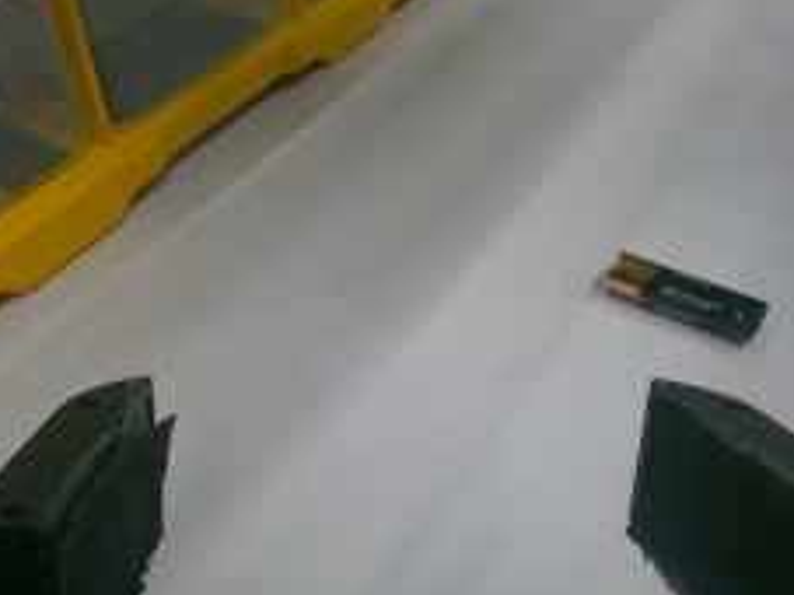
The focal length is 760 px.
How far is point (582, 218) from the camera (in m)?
0.293
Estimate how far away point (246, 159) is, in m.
0.322
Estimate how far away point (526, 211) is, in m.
0.297
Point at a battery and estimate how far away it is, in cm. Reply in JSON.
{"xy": [725, 313], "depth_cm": 24.4}
